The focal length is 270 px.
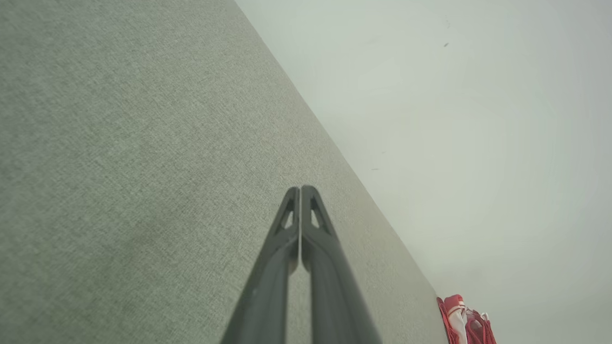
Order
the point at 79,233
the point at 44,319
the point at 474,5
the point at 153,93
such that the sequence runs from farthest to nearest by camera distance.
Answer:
1. the point at 474,5
2. the point at 153,93
3. the point at 79,233
4. the point at 44,319

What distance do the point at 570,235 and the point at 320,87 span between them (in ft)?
2.59

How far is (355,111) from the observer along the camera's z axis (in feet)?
2.00

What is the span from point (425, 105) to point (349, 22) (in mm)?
236

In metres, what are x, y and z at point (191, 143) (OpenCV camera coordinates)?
(-0.086, -0.022, 0.195)

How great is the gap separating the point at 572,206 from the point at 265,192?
83.7cm

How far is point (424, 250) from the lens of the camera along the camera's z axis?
789mm

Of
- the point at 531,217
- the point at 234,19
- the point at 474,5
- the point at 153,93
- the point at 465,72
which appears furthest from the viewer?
the point at 531,217

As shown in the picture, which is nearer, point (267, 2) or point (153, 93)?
point (153, 93)

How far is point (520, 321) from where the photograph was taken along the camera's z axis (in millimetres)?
879

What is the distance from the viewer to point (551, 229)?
70.0cm

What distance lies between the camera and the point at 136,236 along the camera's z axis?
13.9cm

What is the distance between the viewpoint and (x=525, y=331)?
874mm

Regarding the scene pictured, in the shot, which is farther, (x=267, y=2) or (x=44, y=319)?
(x=267, y=2)

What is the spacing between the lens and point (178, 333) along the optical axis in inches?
5.32

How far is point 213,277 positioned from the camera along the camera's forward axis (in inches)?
6.45

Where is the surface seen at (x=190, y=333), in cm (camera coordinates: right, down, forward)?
(-6.6, 9.2, 14.0)

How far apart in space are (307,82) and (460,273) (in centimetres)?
74.4

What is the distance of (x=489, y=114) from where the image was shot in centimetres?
58.2

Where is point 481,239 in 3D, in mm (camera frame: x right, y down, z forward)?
(499, 193, 743)

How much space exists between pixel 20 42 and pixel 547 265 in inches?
44.50

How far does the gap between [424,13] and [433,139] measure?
0.855 feet

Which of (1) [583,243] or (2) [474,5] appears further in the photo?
(1) [583,243]
